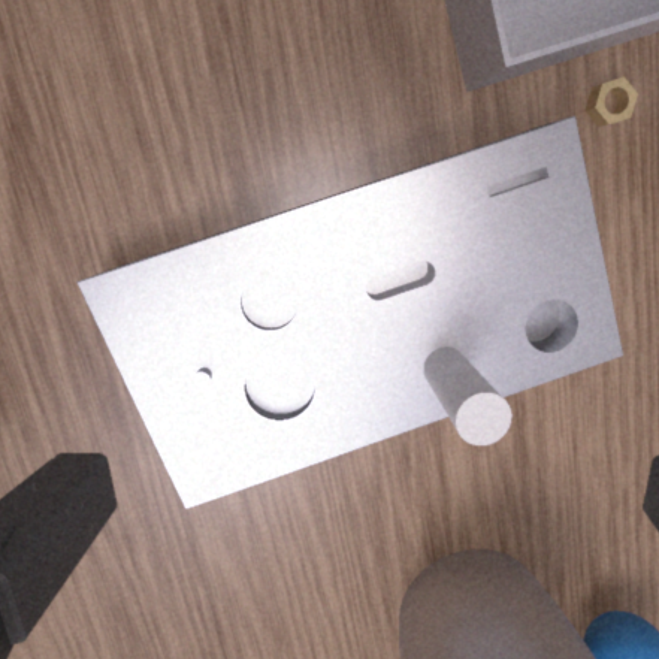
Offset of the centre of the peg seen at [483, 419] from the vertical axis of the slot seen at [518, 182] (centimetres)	7.8 cm
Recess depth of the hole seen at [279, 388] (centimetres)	0.7 cm
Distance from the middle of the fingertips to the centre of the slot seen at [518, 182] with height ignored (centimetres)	8.8 cm
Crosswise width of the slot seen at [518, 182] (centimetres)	0.4 cm
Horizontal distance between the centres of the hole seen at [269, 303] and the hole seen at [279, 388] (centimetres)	3.5 cm
